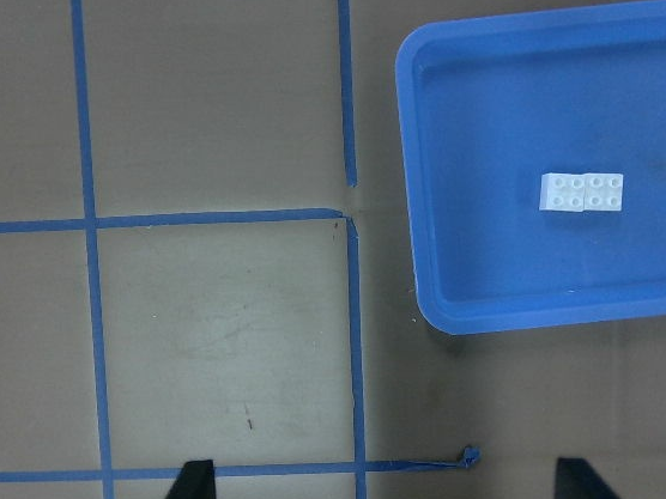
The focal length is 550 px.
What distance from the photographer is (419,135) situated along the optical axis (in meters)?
0.484

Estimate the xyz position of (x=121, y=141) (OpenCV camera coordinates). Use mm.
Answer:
(-195, -99, 519)

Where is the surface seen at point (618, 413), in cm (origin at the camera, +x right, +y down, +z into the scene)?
(26.7, 15.4, 50.8)

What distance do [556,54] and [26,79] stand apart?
483 millimetres

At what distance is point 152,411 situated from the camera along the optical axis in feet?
1.731

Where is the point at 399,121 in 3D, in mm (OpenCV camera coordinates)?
(60, -116, 505)

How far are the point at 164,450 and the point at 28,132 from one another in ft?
1.066

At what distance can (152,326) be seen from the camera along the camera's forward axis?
1.720 ft

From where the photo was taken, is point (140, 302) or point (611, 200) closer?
point (611, 200)

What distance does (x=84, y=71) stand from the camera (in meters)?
0.517

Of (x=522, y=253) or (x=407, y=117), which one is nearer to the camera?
(x=407, y=117)

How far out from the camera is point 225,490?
0.528m

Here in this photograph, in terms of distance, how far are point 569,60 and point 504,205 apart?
0.461ft

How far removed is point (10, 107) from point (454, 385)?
488 millimetres

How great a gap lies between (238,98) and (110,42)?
12.8 centimetres

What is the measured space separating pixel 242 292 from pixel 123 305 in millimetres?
113

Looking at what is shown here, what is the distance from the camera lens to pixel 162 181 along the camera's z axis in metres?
0.518

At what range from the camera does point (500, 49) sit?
0.491 m

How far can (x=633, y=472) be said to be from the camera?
509 mm

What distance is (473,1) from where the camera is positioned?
1.634 ft

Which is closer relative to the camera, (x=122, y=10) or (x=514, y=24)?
(x=514, y=24)
